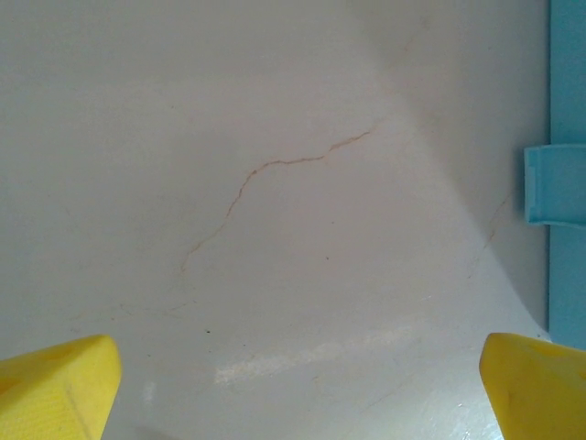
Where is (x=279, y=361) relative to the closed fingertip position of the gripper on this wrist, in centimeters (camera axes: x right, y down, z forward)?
(-1.0, 4.8, 11.7)

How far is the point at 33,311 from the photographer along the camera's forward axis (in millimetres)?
175

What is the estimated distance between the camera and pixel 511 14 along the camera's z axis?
0.675 feet

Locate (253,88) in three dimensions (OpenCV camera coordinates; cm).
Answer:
(-2.0, -6.6, 18.0)

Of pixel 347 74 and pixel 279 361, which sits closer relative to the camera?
pixel 347 74

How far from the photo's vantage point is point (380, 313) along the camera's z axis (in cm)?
22.0

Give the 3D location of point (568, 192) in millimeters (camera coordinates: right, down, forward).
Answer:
(156, -16, 203)

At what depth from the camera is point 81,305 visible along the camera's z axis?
0.179 m

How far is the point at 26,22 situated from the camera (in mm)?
154

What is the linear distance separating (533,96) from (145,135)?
226 mm

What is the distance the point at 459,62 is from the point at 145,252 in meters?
0.201

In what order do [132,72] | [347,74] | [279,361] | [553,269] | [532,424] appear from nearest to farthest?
1. [532,424]
2. [132,72]
3. [347,74]
4. [279,361]
5. [553,269]

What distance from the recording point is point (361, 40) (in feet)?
0.619

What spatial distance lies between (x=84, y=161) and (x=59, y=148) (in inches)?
0.47

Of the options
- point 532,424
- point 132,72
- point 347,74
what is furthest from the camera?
point 347,74

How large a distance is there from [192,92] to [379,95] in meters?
0.099

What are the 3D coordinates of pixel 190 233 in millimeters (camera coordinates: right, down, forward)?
(-53, 7, 186)

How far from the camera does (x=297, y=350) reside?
212 mm

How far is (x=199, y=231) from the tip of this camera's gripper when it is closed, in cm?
10.9

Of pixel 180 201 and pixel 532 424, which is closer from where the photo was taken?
pixel 532 424

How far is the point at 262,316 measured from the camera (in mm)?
203

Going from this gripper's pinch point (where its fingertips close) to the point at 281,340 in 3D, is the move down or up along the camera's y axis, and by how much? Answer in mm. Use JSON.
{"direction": "down", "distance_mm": 35}

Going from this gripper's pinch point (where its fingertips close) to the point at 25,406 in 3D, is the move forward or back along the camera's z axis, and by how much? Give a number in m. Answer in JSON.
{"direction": "back", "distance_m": 0.030}

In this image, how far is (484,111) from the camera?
21.3 cm

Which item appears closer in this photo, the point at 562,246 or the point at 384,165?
the point at 384,165

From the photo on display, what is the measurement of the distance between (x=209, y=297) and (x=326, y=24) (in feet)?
0.509

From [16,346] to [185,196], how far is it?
4.37 inches
